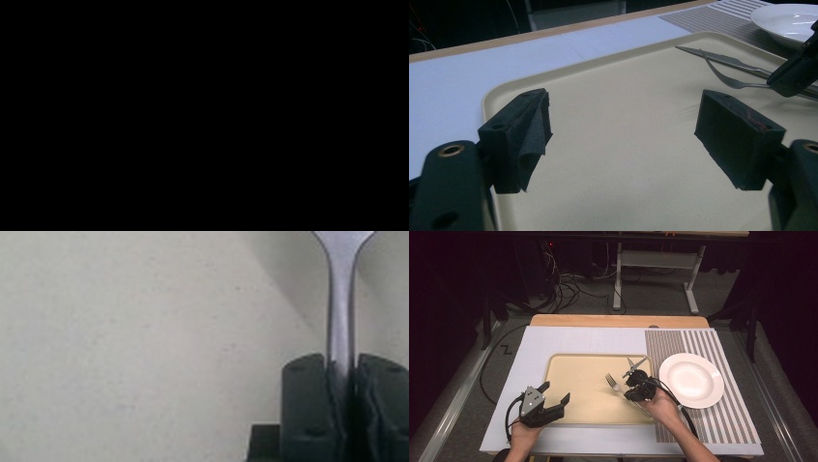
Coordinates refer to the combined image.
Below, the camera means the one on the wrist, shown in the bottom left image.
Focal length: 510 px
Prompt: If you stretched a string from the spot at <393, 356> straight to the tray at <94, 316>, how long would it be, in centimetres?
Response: Around 7.8 cm

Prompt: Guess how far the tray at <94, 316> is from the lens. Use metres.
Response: Around 0.142 m

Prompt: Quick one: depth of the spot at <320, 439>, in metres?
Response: Around 0.073 m

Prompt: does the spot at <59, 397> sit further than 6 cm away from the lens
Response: Yes

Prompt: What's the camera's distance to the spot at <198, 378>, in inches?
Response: Around 5.2 in

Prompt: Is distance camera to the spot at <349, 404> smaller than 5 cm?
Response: No

